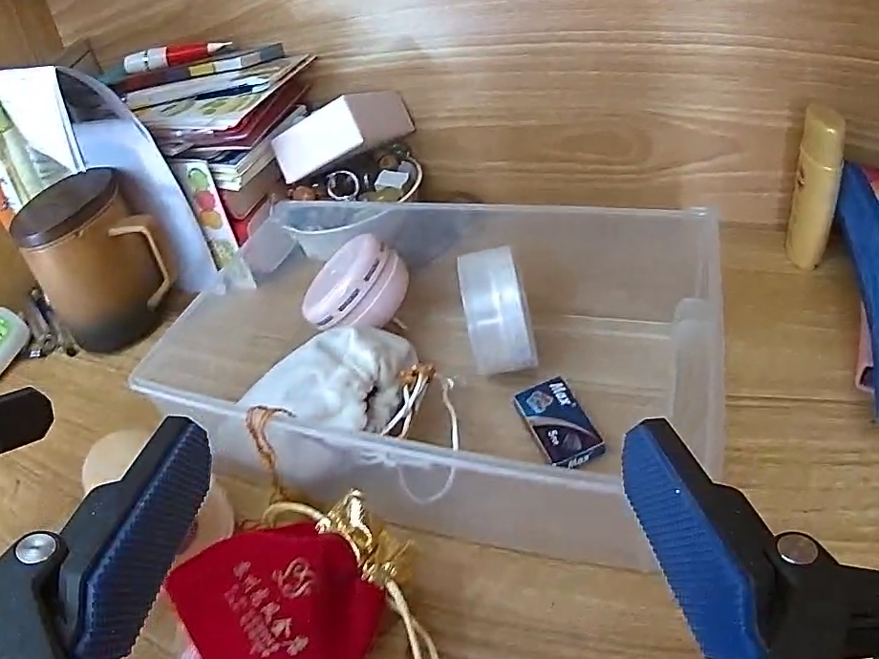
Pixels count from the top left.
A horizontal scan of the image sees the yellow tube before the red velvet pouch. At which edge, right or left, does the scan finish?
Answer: left
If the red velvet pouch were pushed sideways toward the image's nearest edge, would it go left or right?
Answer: left
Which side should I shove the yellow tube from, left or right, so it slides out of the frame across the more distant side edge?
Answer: right
